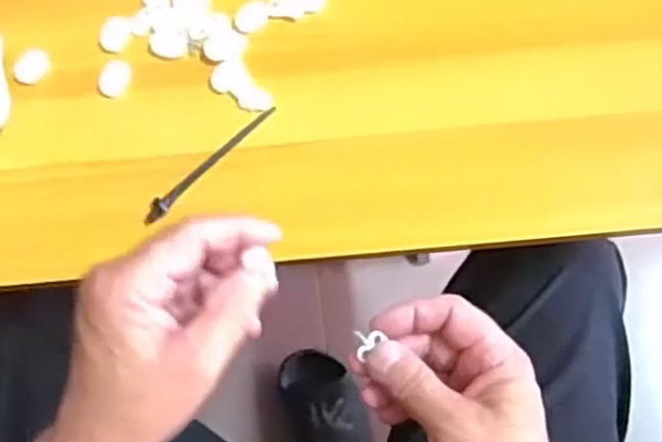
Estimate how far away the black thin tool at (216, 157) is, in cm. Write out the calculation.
Edge pixels: (145, 225), (272, 106)
Real span parallel to the image plane ≈ 10.9 cm
Span in pixels = √((272 - 145)² + (225 - 106)²) = 174 px
Focal length ≈ 730 px
Depth = focal length · real span / span in pixels = 730 · 10.9 / 174 = 45.7 cm
